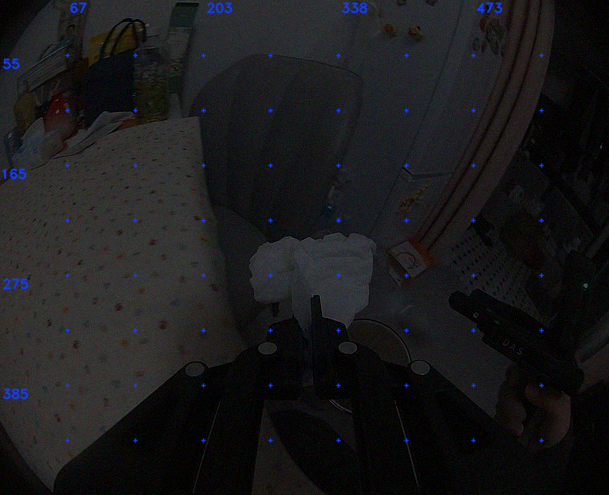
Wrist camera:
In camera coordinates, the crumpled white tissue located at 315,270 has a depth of 13.3 centimeters.
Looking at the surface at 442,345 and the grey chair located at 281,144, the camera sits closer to the grey chair located at 281,144.
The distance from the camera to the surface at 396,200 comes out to 90.1 centimeters.
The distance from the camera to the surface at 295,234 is 48.5 centimeters.
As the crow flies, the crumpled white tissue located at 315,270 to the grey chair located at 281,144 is 44.9 centimeters.
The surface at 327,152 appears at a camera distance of 38.8 centimeters.
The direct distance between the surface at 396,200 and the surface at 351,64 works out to 63.0 centimeters.
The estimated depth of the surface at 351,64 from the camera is 77.8 centimeters.
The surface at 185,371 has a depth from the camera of 6.3 centimeters.
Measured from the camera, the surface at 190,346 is 14.2 centimeters away.
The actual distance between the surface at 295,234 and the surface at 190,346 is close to 36.2 centimeters.
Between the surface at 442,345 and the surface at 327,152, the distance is 112.1 centimeters.
